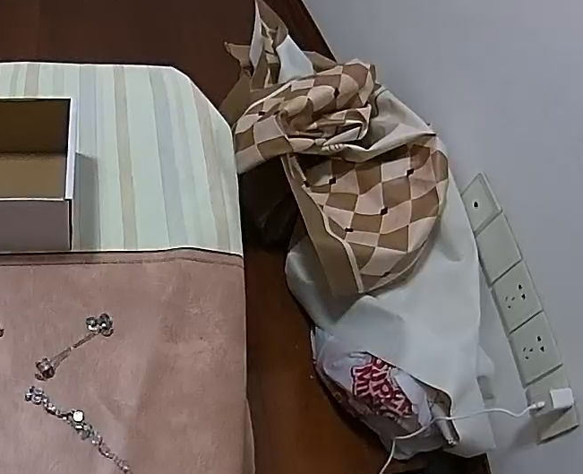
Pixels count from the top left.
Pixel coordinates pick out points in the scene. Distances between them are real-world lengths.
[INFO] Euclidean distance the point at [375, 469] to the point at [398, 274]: 13.1 inches
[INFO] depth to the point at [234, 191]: 21.6 inches
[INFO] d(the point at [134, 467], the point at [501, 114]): 31.4 inches
